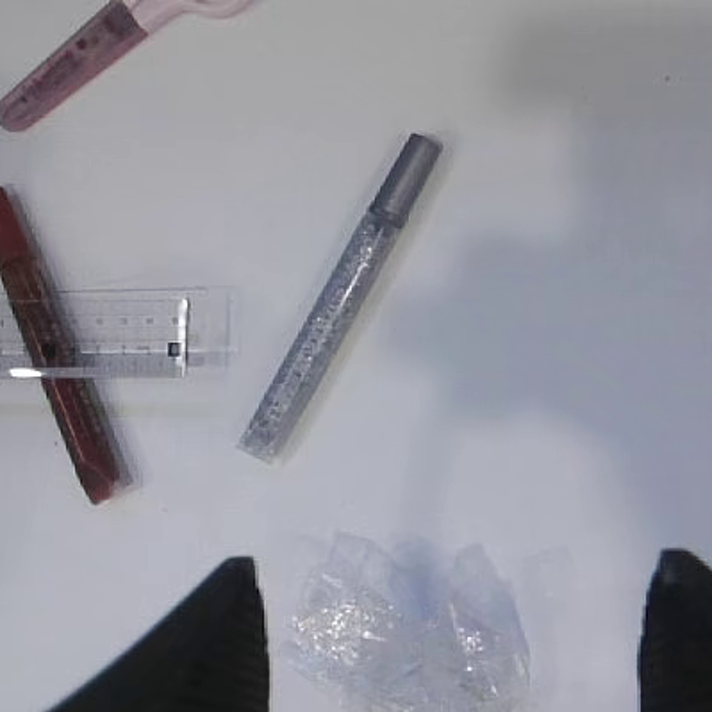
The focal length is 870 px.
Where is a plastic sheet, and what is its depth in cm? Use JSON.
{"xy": [409, 670], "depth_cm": 30.7}
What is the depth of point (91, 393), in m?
0.336
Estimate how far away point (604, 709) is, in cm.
29.4
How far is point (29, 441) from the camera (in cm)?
34.0
